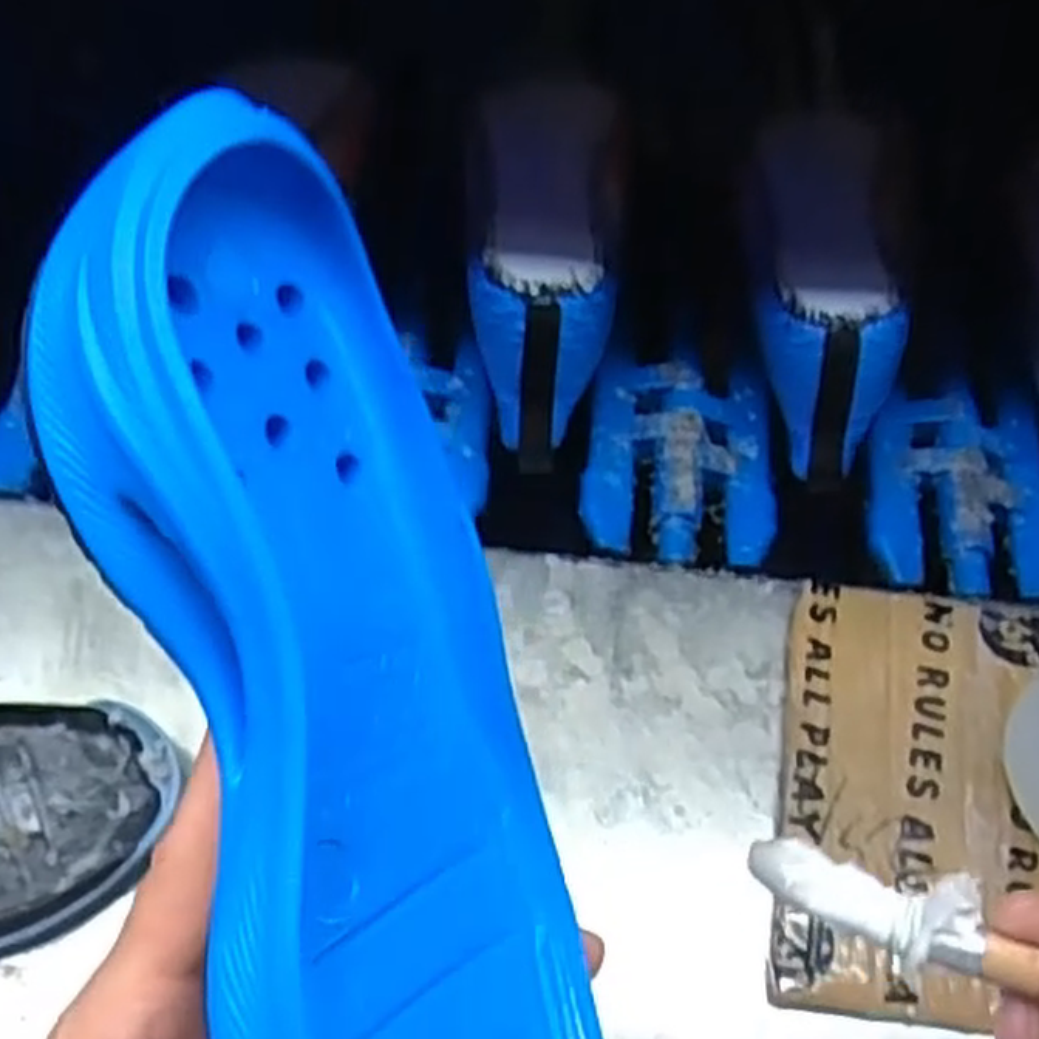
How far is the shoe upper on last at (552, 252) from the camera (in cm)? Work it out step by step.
Endpoints: (542, 79), (542, 471)
Physical span ~ 18.7 cm
Span in pixels = 471 - 79 = 392 px
Focal length ~ 1160 px
Depth = focal length * physical span / span in pixels = 1160 * 18.7 / 392 = 55.3 cm
